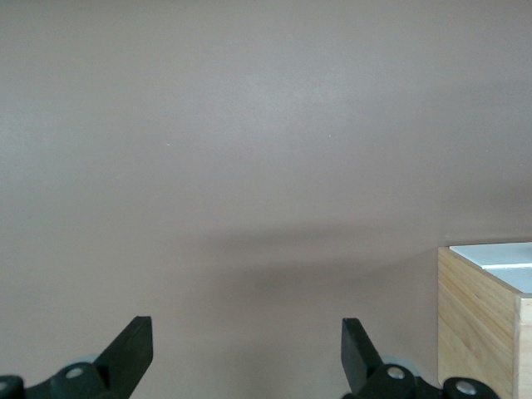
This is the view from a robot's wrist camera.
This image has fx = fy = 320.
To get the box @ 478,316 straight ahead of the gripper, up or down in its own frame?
down
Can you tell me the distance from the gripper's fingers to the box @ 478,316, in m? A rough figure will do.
0.41 meters
